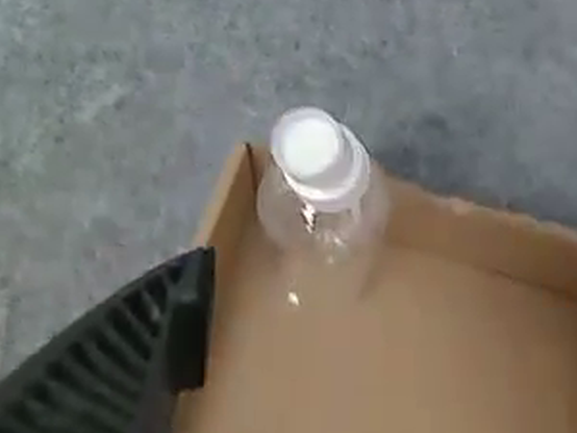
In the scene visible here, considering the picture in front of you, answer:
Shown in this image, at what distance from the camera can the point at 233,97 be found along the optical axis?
428mm

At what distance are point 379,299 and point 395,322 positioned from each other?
12mm

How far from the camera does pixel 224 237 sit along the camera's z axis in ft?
1.21

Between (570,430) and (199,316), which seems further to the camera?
(570,430)

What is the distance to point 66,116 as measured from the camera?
42.0cm

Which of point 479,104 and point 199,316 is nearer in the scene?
point 199,316

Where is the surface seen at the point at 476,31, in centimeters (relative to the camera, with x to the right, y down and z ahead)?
(9.8, -9.6, 44.4)

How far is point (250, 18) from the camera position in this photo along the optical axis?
442mm

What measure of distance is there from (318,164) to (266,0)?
192mm

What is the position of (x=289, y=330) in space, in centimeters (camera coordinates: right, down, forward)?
(0.1, 4.9, 38.7)

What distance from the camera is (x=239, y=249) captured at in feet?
1.28

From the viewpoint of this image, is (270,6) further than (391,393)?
Yes

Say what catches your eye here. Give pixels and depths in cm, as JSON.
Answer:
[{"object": "cardboard box", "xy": [451, 432], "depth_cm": 37.9}]

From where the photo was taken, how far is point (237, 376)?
1.237ft

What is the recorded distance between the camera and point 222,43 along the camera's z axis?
0.44 metres

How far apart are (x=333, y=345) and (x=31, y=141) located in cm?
17.1

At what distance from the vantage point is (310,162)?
11.11 inches

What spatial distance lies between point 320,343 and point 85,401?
0.965 ft
